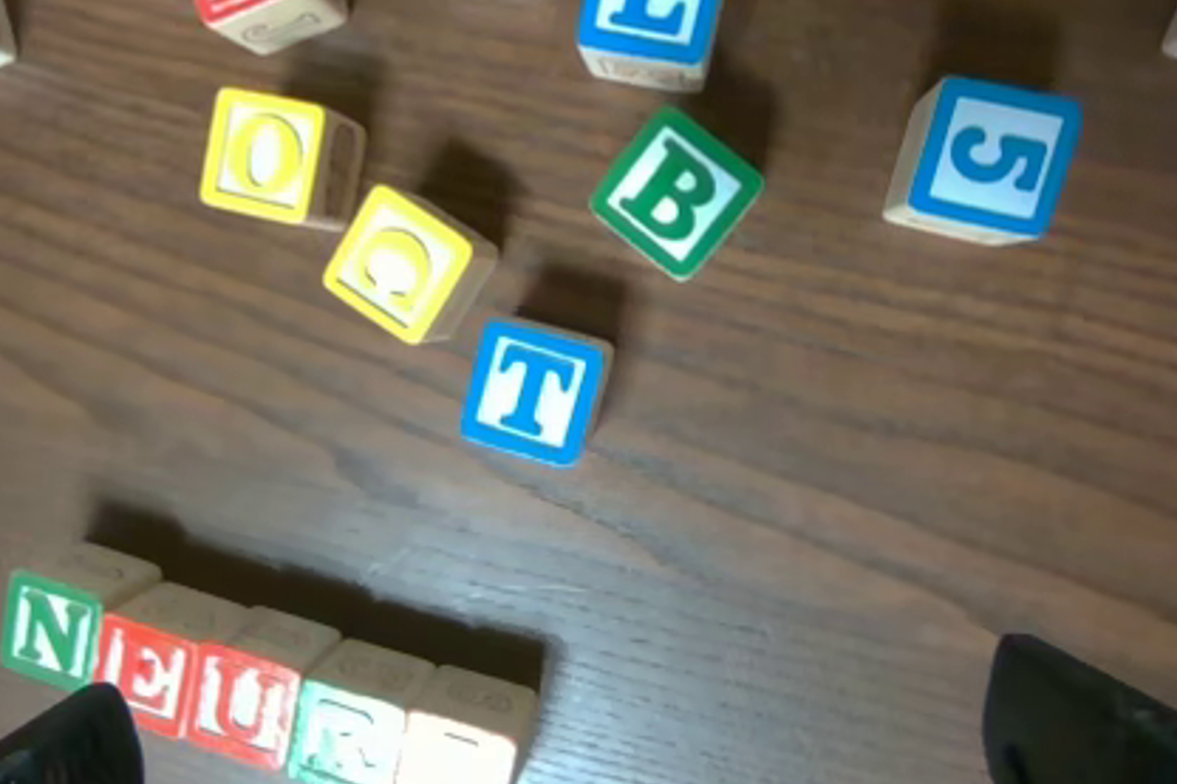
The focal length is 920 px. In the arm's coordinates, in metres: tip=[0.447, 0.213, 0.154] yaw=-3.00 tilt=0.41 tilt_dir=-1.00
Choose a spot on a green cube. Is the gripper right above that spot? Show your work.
Green cube: pixel (674, 196)
Where the gripper would land: (640, 499)
Gap right in the picture ≈ 0.010 m
Gap up in the picture ≈ 0.075 m
Picture right, in the arm's axes = (cos(yaw), sin(yaw)) = (cos(-3.00), sin(-3.00)) = (-0.990, -0.141)
Picture up, in the arm's axes = (-sin(yaw), cos(yaw)) = (0.141, -0.990)
Move = gap right · picture right + gap up · picture up = 0.010 · (-0.990, -0.141) + 0.075 · (0.141, -0.990) = (0.001, -0.076) m
Goal = tip + move = (0.447, 0.213) + (0.001, -0.076) = (0.448, 0.137) m
Distance to move = √(0.001² + (-0.076)²) = 0.076 m
Lined up (within 0.02 m)? 0.076 ≥ 0.02, so no
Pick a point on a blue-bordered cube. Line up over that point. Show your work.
Blue-bordered cube: pixel (544, 366)
Where the gripper would land: (640, 499)
Gap right in the picture ≈ -0.021 m
Gap up in the picture ≈ 0.036 m
Picture right, in the arm's axes = (cos(yaw), sin(yaw)) = (cos(-3.00), sin(-3.00)) = (-0.990, -0.141)
Picture up, in the arm's axes = (-sin(yaw), cos(yaw)) = (0.141, -0.990)
Move = gap right · picture right + gap up · picture up = -0.021 · (-0.990, -0.141) + 0.036 · (0.141, -0.990) = (0.026, -0.033) m
Goal = tip + move = (0.447, 0.213) + (0.026, -0.033) = (0.473, 0.180) m
Distance to move = √(0.026² + (-0.033)²) = 0.042 m
Lined up to begin with (within 0.02 m)? 0.042 ≥ 0.02, so no
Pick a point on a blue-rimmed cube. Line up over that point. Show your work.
Blue-rimmed cube: pixel (988, 134)
Where the gripper would land: (640, 499)
Gap right in the picture ≈ 0.077 m
Gap up in the picture ≈ 0.087 m
Picture right, in the arm's axes = (cos(yaw), sin(yaw)) = (cos(-3.00), sin(-3.00)) = (-0.990, -0.141)
Picture up, in the arm's axes = (-sin(yaw), cos(yaw)) = (0.141, -0.990)
Move = gap right · picture right + gap up · picture up = 0.077 · (-0.990, -0.141) + 0.087 · (0.141, -0.990) = (-0.064, -0.097) m
Goal = tip + move = (0.447, 0.213) + (-0.064, -0.097) = (0.383, 0.116) m
Distance to move = √((-0.064)² + (-0.097)²) = 0.116 m
Lined up to begin with (within 0.02 m)? 0.116 ≥ 0.02, so no
